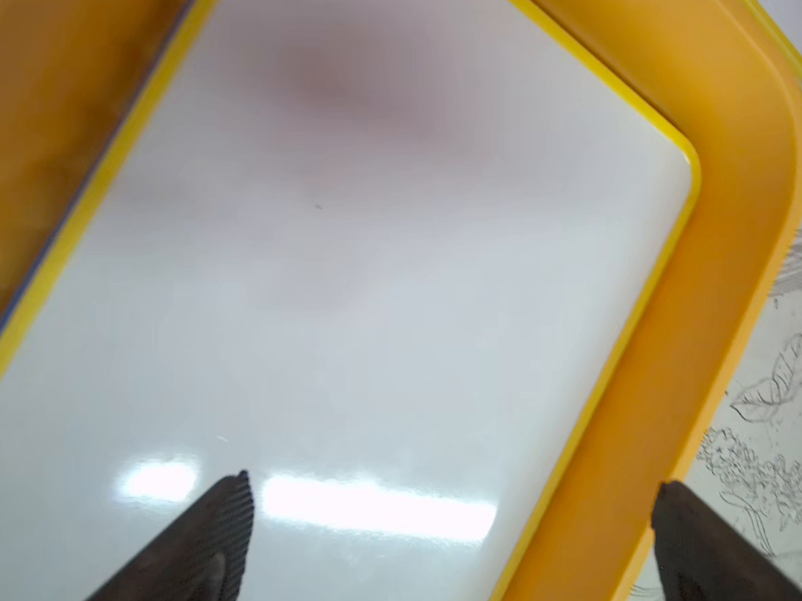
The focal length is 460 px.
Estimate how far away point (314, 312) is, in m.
0.191
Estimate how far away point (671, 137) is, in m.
0.229
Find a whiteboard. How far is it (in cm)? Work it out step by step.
Pixel: (388, 210)
Edges: (63, 229), (538, 497)
Apparent size = sqrt((538 - 63)^2 + (497 - 229)^2) = 545 px
True size ≈ 23.4 cm
Depth = focal length * true size / apparent size = 460 * 23.4 / 545 = 19.8 cm
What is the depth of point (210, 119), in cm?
17.6
